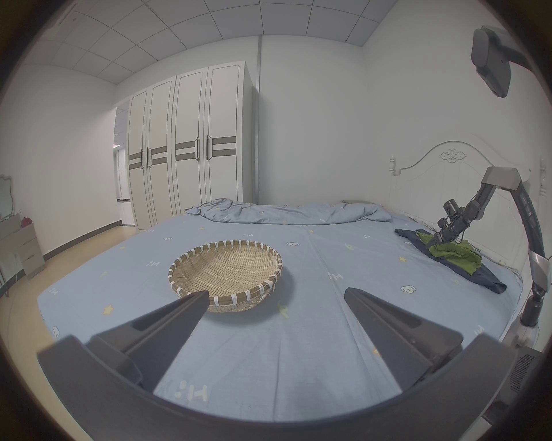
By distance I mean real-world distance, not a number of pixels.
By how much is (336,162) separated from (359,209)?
1.02m

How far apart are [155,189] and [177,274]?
1.65 meters

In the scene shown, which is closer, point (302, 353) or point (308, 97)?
point (302, 353)

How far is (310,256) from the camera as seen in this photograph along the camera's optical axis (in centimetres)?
52.9

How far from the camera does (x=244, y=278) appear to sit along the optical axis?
392 mm

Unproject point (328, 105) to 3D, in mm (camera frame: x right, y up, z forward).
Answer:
(675, 1476, 1557)

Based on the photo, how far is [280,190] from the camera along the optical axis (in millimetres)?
1898

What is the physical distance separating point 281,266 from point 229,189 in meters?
1.23

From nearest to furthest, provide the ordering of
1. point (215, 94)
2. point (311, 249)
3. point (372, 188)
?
point (311, 249) < point (215, 94) < point (372, 188)

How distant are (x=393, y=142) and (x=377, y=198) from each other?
2.369 ft

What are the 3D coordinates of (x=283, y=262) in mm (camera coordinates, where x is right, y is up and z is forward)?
(27, -141, 487)

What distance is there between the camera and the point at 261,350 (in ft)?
0.67

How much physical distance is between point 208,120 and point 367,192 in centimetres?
213.1

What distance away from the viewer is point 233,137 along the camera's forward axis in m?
1.25

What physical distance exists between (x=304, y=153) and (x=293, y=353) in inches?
75.45

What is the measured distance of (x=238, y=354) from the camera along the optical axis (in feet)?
0.64

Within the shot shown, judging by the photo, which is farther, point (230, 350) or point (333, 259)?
point (333, 259)

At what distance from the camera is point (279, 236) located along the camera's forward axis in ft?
2.31

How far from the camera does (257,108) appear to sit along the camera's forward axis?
5.193ft

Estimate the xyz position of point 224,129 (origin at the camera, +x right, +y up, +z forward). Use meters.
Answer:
(-0.487, 0.858, 1.232)

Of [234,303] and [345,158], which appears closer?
[234,303]

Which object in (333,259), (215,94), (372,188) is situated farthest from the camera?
(372,188)

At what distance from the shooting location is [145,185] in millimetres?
1394
